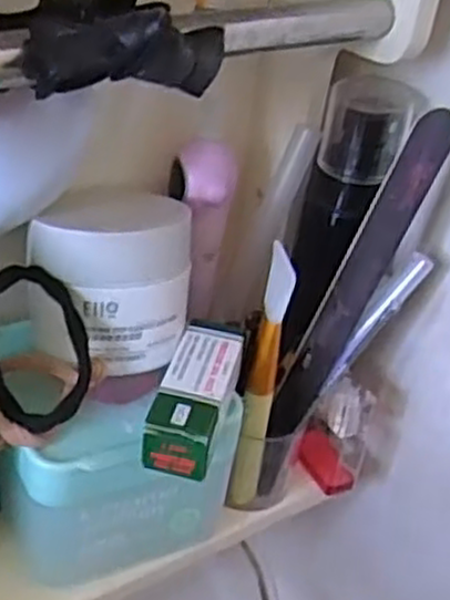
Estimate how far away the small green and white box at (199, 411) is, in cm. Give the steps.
Endpoints: (217, 324), (167, 474)
True size ≈ 6.2 cm
Size in pixels = sqrt((217 - 167)^2 + (474 - 324)^2) = 158 px
Focal length ≈ 820 px
Depth = focal length * true size / size in pixels = 820 * 6.2 / 158 = 32.2 cm
